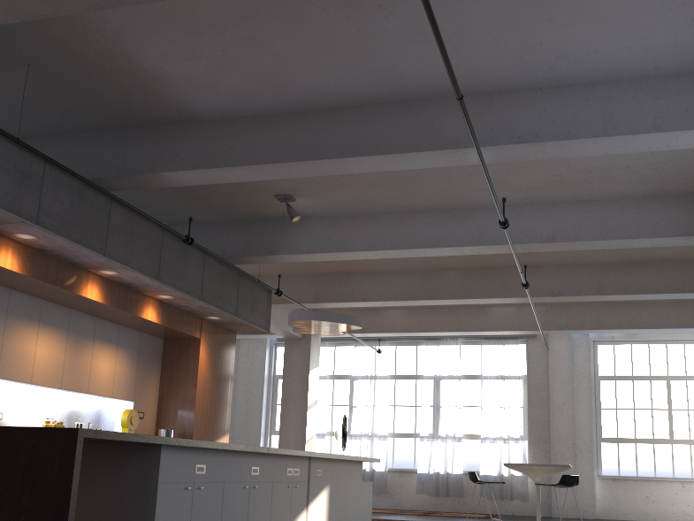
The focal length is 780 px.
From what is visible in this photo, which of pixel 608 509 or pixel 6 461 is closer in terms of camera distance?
pixel 6 461

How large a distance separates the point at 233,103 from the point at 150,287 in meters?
2.72

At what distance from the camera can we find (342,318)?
402 inches

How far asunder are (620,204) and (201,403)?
231 inches

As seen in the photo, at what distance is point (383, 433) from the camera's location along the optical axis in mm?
17626

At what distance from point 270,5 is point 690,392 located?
45.9 feet

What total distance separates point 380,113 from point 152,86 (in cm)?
200

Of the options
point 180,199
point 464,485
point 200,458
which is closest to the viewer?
point 200,458

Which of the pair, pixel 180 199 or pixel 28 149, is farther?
pixel 180 199

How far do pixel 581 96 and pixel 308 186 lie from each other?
3585mm

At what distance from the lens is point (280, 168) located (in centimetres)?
725

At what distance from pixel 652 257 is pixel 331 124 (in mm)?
6405

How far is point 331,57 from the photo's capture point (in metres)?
6.27

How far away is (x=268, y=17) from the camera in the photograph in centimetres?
577

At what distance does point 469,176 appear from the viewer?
860 cm

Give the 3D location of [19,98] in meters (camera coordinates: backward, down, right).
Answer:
(-7.22, -1.47, -2.97)

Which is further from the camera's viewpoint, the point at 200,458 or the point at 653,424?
the point at 653,424

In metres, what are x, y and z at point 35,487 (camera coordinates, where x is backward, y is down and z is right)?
(-4.36, 1.27, -1.73)

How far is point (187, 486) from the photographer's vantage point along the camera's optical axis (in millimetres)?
5741

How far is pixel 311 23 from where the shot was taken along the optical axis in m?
5.82

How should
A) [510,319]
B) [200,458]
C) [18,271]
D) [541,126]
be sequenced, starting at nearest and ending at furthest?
1. [200,458]
2. [541,126]
3. [18,271]
4. [510,319]

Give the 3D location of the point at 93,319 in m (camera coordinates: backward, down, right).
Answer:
(-9.15, 0.69, -2.95)

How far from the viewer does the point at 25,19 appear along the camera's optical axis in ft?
16.5
